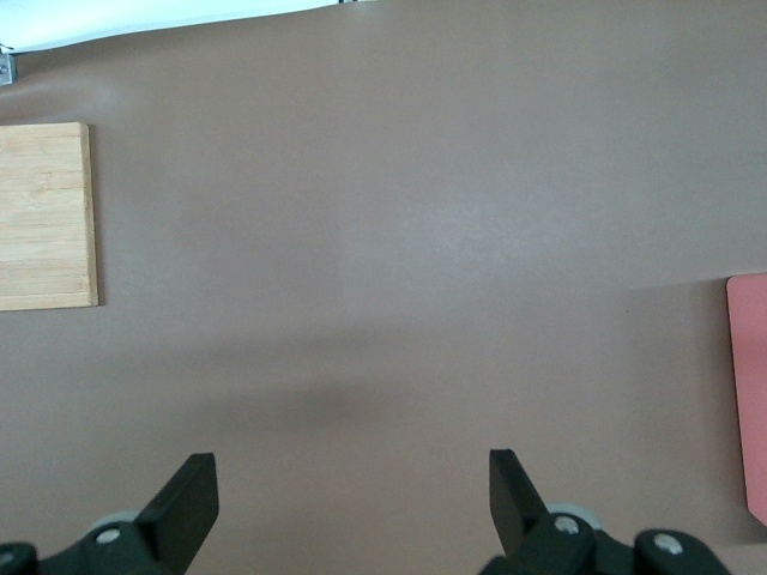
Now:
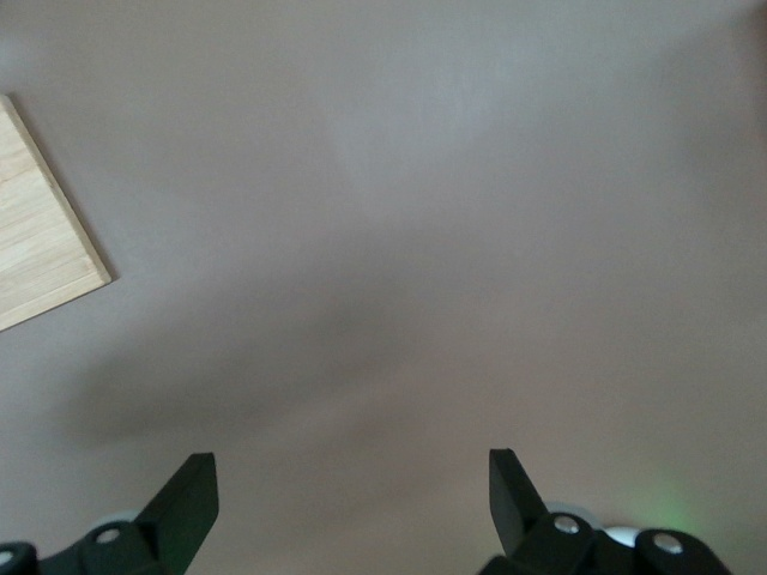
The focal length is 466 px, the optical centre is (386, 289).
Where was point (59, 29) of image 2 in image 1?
[156, 94]
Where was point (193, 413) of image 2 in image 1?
[113, 456]
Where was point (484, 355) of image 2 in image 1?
[407, 498]
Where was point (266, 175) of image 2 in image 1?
[273, 267]
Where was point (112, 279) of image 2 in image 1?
[98, 304]
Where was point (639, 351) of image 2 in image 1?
hidden
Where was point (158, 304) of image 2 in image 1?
[129, 341]
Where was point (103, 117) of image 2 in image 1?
[157, 170]
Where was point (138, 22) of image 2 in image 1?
[221, 111]
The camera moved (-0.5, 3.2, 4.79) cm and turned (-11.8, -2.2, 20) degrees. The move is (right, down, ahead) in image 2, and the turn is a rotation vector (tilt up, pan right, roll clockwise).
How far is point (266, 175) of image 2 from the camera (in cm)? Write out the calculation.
Match in image 1: (273, 267)
Lens distortion: small
Corrected for the turn = (273, 267) rotated by (11.8, 2.2, -20) degrees = (272, 209)
Disparity in y = 209 - 175 = 34 px
Pixels from centre = 209 - 289 = -80 px
Depth = (focal length · move down - pixels from centre · move ahead) / disparity = (466 · 3.2 - (-80) · 4.79) / 34 = (1491.2 - (-383.2)) / 34 = 1874.4 / 34 = 55.1 cm
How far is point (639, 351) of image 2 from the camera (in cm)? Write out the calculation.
Match in image 1: hidden, so can't triangulate
Estimated depth ≈ 57.3 cm
